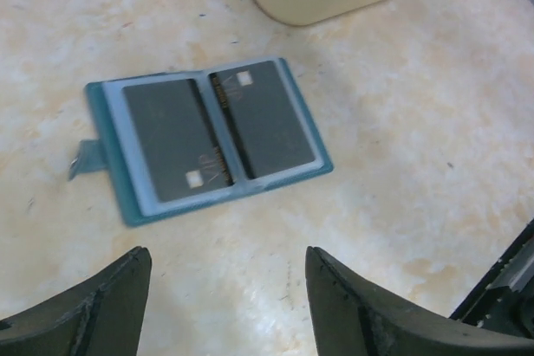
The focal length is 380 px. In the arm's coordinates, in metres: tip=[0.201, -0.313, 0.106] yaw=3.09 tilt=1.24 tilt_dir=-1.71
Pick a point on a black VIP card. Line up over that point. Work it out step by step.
Black VIP card: at (183, 155)
Where the gripper would land: (188, 290)
Gap right in the image ≈ -0.009 m
Gap up in the image ≈ 0.086 m
Image right, in the arm's axes = (cos(yaw), sin(yaw)) = (cos(3.09), sin(3.09)) = (-0.999, 0.052)
Image up, in the arm's axes = (-sin(yaw), cos(yaw)) = (-0.052, -0.999)
Move = gap right * image right + gap up * image up = -0.009 * (-0.999, 0.052) + 0.086 * (-0.052, -0.999) = (0.005, -0.086) m
Goal = tip + move = (0.201, -0.313) + (0.005, -0.086) = (0.206, -0.399) m
Distance to move = sqrt(0.005^2 + (-0.086)^2) = 0.086 m
Lined up before moving (within 0.02 m)? 0.086 >= 0.02, so no
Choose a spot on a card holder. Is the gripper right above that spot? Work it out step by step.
Card holder: at (211, 140)
Where the gripper would land: (188, 290)
Gap right in the image ≈ 0.009 m
Gap up in the image ≈ 0.099 m
Image right, in the arm's axes = (cos(yaw), sin(yaw)) = (cos(3.09), sin(3.09)) = (-0.999, 0.052)
Image up, in the arm's axes = (-sin(yaw), cos(yaw)) = (-0.052, -0.999)
Move = gap right * image right + gap up * image up = 0.009 * (-0.999, 0.052) + 0.099 * (-0.052, -0.999) = (-0.014, -0.098) m
Goal = tip + move = (0.201, -0.313) + (-0.014, -0.098) = (0.187, -0.411) m
Distance to move = sqrt((-0.014)^2 + (-0.098)^2) = 0.099 m
Lined up (within 0.02 m)? 0.099 >= 0.02, so no
